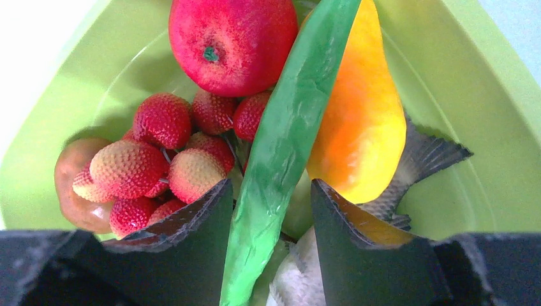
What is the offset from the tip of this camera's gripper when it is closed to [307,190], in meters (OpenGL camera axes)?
(0.026, -0.010, -0.054)

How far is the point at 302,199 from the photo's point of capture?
20.6cm

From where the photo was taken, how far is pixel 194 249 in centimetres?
7.5

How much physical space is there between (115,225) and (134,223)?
0.055 feet

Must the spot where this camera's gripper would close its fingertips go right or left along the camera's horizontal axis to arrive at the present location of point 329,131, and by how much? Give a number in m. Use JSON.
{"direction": "right", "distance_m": 0.030}

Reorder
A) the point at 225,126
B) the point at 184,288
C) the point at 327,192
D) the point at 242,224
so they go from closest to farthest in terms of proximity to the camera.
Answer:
the point at 184,288 → the point at 327,192 → the point at 242,224 → the point at 225,126

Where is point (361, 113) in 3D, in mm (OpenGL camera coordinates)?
(44, 21, -137)

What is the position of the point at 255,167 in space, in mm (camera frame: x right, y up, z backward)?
(-9, -7, -144)

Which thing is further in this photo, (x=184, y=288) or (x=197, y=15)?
(x=197, y=15)

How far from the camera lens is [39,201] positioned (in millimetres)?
254

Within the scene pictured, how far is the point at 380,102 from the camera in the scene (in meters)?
0.136

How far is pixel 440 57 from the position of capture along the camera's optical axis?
0.123 m

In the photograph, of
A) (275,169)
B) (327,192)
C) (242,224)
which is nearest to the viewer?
(327,192)

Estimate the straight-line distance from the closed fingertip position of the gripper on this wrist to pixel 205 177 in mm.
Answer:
44

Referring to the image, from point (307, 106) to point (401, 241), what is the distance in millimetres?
75

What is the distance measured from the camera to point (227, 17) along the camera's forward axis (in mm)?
137

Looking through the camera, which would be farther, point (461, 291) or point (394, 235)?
point (394, 235)

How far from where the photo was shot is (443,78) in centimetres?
13.3

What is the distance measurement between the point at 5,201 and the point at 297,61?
28.5 centimetres

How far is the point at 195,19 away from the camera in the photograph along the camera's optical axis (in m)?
0.139

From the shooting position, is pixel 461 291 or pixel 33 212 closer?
pixel 461 291

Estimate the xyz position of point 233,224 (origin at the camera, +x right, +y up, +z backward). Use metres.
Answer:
(-0.023, -0.042, -0.164)

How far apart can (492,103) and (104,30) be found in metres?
0.215

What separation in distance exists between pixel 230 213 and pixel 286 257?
0.077 meters

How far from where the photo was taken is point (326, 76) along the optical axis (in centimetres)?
12.2

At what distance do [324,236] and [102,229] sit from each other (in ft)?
0.752

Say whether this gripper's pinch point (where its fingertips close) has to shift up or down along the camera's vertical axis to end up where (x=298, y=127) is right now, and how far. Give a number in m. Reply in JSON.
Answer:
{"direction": "up", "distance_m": 0.030}
